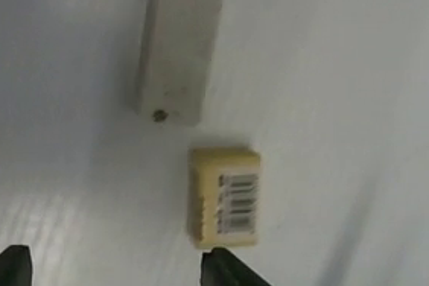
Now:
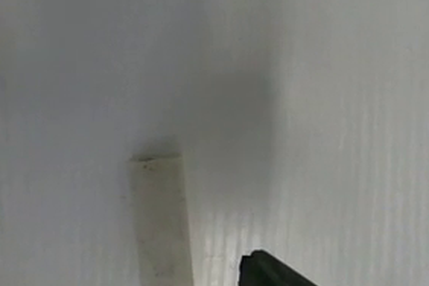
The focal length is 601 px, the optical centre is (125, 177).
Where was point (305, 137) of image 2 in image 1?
out of view
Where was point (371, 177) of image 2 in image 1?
[405, 40]
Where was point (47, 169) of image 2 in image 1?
out of view
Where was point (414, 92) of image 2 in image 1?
out of view
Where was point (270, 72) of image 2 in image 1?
out of view
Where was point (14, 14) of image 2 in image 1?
out of view
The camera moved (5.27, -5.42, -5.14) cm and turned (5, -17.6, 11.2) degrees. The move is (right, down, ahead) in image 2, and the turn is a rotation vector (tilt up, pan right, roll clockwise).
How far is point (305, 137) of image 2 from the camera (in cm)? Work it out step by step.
Same point in image 1: out of view, so can't triangulate
Estimated depth ~ 22.3 cm
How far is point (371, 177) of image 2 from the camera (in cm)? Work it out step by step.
Same point in image 1: (405, 40)
Lens distortion: small
Without the rotation = (405, 40) rotated by (-5, 17.6, -11.2) degrees = (628, -11)
Shift in x = 628 - 371 = 257 px
Pixels from centre = 628 - 125 = 503 px
Depth = (focal length * move right - pixels from centre * move ahead) / shift = (601 * 5.27 - 503 * (-5.14)) / 257 = (3167.27 - (-2585.42)) / 257 = 5752.69 / 257 = 22.4 cm
